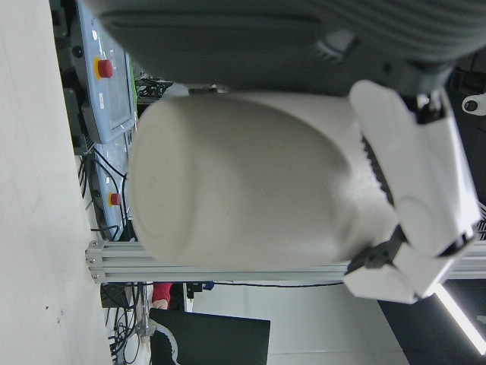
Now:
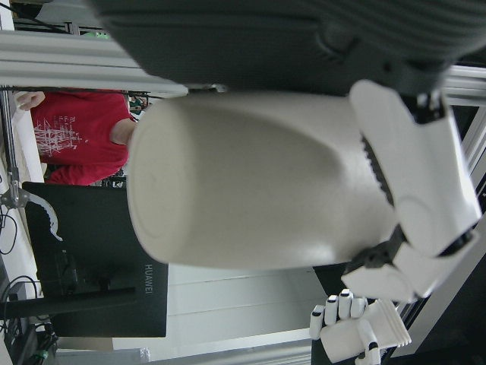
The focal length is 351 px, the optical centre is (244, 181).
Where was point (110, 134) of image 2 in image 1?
hidden
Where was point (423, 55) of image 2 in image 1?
on the gripper
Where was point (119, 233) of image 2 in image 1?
[223, 354]
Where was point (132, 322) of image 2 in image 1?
out of view
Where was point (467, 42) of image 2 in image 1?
on the gripper
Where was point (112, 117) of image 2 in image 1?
hidden
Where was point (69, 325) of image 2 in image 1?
out of view
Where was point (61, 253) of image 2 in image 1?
out of view
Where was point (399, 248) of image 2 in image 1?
on the gripper
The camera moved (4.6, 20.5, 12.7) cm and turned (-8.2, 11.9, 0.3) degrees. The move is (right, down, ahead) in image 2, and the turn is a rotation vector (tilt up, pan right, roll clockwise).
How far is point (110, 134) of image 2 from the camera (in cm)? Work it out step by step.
Match in image 1: hidden, so can't triangulate
Depth ≈ 152.2 cm
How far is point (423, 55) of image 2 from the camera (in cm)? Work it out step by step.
Match in image 1: it moves with the camera, so can't triangulate
Depth ≈ 6.5 cm
